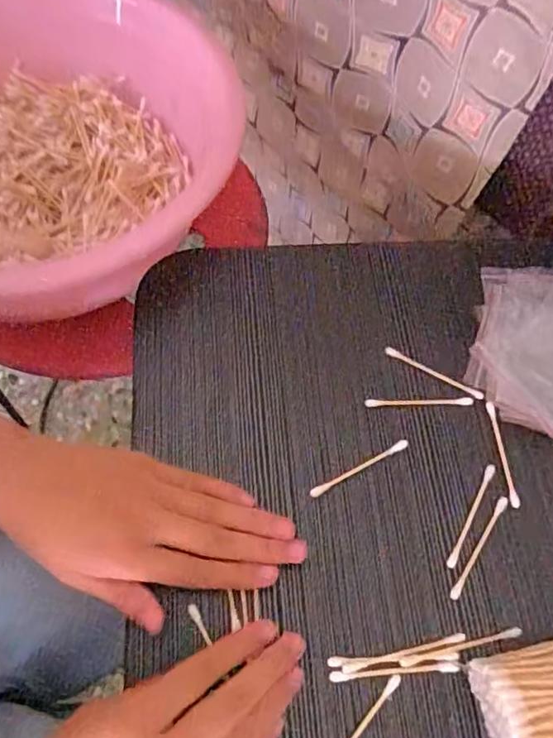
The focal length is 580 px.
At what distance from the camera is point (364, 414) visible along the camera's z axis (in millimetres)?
378

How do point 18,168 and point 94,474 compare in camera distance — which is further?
point 18,168

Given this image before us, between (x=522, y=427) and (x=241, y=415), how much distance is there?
0.180 m

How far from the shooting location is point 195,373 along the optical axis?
384mm

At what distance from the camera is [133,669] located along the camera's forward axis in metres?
0.289

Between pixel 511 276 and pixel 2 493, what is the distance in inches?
14.55

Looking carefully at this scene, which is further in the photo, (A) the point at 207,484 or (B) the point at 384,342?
(B) the point at 384,342

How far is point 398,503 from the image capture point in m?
0.355

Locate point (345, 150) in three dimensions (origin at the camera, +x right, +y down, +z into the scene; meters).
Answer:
(0.077, -0.245, 0.667)

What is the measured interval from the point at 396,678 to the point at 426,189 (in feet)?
1.522

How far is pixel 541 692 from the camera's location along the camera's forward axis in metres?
0.277

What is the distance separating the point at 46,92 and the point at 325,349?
367mm

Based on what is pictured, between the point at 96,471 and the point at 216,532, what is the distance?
0.245ft

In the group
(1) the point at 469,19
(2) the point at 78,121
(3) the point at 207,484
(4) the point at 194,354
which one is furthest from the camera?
(2) the point at 78,121

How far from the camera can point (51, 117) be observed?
0.526 meters

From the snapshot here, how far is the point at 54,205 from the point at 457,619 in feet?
1.468

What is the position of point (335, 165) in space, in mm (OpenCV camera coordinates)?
(69, -240, 704)

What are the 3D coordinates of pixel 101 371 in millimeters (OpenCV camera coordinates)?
(-145, 2, 472)

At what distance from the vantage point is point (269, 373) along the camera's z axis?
1.275 feet

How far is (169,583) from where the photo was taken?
12.05 inches

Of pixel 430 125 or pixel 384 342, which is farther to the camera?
pixel 430 125

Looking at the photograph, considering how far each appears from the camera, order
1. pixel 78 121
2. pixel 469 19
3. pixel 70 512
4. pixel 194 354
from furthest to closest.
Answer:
pixel 78 121, pixel 469 19, pixel 194 354, pixel 70 512

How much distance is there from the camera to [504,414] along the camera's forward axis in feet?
1.240
